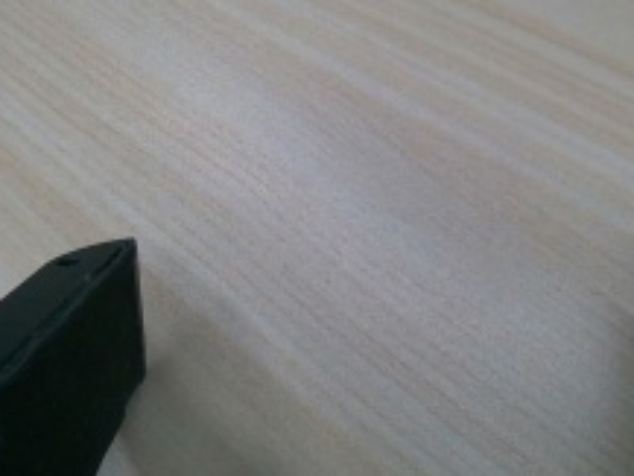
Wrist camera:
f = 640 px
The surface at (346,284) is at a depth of 10.9 centimeters.
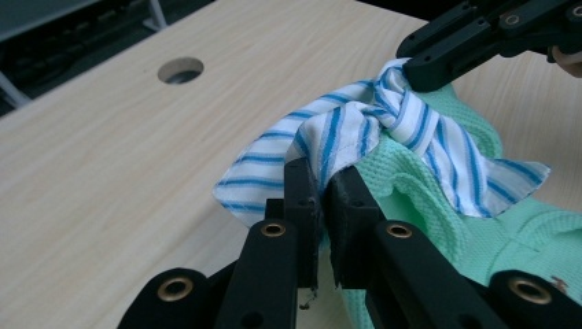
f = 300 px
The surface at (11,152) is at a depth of 25.5 centimeters.
